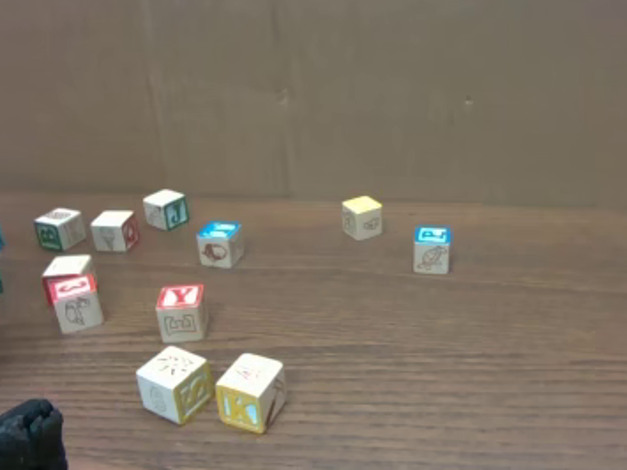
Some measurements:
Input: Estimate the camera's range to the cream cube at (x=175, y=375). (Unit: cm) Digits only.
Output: 33.6
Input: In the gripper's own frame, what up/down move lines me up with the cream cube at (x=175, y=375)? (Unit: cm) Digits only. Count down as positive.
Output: 15.0
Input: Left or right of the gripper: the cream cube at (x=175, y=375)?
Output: left
